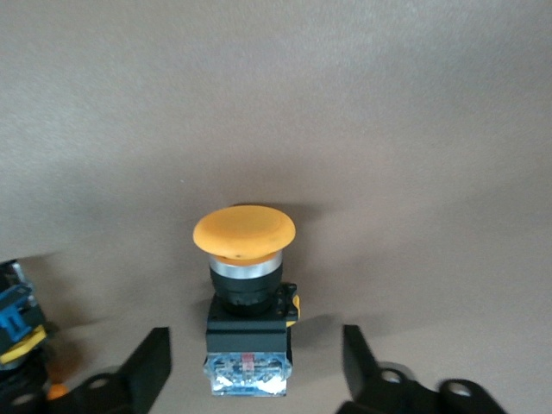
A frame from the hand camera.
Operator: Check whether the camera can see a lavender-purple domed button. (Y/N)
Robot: N
Operator: At which pixel can you see a yellow-capped button, and how far away, in inches? (Use missing if it's out of view.)
Robot: (246, 294), 5 inches
